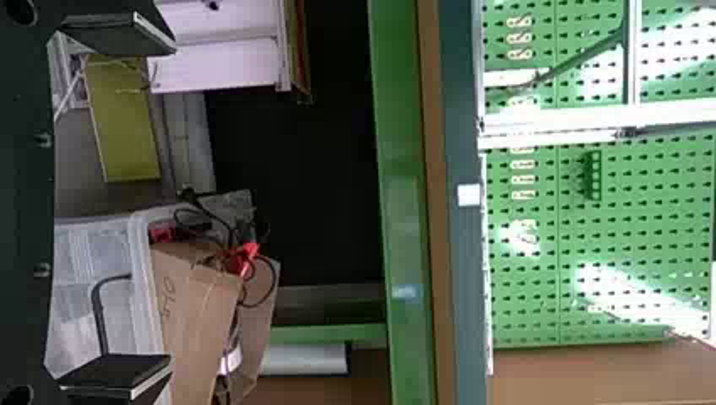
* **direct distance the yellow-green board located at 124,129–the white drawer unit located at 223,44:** 14.7 inches
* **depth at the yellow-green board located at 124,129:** 37.9 inches
